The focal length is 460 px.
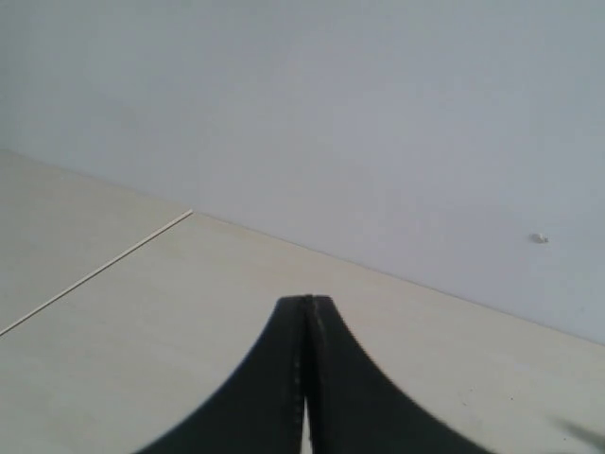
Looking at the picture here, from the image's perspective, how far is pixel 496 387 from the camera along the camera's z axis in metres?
0.51

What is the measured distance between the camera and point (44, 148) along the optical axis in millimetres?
809

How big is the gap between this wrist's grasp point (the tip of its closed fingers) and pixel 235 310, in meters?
0.44

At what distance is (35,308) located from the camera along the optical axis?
1.572 feet

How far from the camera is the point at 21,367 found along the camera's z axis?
0.41 m

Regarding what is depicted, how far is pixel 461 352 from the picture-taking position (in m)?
0.56

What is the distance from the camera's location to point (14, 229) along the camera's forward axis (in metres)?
0.61

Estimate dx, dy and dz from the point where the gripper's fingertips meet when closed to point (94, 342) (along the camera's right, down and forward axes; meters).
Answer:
(-0.200, 0.099, 0.331)

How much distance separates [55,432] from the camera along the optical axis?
35.5cm

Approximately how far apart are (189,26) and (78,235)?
1.062ft

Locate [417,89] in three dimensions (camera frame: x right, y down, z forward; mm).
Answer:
(148, -149, 596)

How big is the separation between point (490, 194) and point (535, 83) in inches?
5.74

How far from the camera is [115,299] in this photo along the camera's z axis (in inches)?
20.37

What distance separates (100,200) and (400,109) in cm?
47.6

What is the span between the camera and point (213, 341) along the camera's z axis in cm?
48.4

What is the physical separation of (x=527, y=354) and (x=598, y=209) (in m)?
0.20

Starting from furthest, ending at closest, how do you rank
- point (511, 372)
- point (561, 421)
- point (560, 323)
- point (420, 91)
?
1. point (560, 323)
2. point (420, 91)
3. point (511, 372)
4. point (561, 421)

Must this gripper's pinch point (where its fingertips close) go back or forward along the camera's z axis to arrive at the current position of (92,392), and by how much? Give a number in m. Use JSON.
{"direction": "forward", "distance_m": 0.277}

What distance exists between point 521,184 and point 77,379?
543mm

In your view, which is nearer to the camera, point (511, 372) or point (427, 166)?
point (511, 372)

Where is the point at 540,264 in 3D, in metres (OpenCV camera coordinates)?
(0.321, 0.078, 0.631)

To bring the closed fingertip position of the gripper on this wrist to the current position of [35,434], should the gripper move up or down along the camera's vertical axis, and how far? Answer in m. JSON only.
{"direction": "down", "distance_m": 0.139}

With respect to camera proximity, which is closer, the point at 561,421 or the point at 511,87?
the point at 561,421

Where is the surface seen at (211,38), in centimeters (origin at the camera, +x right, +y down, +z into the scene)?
(-12.5, -23.3, 65.0)

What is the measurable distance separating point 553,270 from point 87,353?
0.57 metres

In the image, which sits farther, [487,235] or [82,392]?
[487,235]

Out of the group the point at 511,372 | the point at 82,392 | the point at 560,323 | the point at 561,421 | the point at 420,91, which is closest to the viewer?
the point at 82,392
